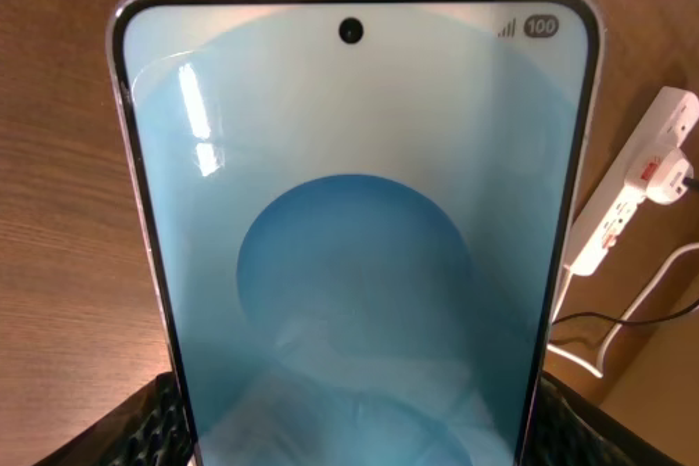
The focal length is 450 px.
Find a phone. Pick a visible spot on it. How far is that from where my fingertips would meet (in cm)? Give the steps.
Where the fingertips would meet: at (355, 396), depth ~ 9.5 cm
Phone: at (354, 124), depth ~ 7.0 cm
Forward = object depth - fingertip depth = 7.0 - 9.5 = -2.5 cm
Right of the fingertips ~ 0.0 cm
Down from the fingertips ~ -5.1 cm
Distance = sqrt(forward**2 + right**2 + down**2) = sqrt((-2.5)**2 + 0.0**2 + (-5.1)**2) = 5.7 cm
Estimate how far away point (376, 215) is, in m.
0.075
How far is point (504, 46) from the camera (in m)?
0.065
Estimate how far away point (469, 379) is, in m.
0.086
